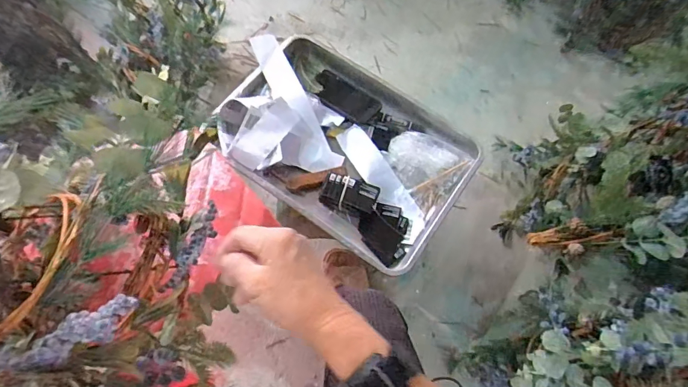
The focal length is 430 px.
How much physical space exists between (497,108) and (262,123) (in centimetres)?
71.2

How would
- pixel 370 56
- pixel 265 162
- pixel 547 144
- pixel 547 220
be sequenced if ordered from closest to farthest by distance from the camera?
pixel 265 162, pixel 547 220, pixel 547 144, pixel 370 56

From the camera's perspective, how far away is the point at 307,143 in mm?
895

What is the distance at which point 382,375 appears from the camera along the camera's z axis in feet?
0.925

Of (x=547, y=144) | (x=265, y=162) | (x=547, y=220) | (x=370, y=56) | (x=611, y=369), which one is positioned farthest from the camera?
(x=370, y=56)

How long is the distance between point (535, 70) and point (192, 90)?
104.4cm

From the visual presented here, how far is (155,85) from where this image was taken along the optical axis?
3.492 ft

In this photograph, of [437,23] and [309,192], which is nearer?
[309,192]

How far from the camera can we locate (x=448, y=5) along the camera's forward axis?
139.6cm

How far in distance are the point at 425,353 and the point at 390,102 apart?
1.880 ft

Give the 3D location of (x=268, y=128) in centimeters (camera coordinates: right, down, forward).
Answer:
(-14.6, -12.6, 83.9)

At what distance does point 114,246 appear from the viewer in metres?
0.412

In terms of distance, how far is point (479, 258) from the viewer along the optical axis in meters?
1.078

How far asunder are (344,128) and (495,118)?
51.4cm

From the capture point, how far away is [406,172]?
87.7cm

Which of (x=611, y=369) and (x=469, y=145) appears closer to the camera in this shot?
(x=611, y=369)

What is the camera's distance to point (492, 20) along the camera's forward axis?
4.535 ft

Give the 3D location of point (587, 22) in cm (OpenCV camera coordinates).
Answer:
(74.1, -51.9, 130.8)

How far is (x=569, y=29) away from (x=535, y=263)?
0.742 metres

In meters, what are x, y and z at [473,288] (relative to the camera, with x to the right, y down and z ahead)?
(0.318, 0.233, 1.055)

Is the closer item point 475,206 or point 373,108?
point 373,108

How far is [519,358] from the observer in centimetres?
92.8

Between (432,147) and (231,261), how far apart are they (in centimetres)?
62.5
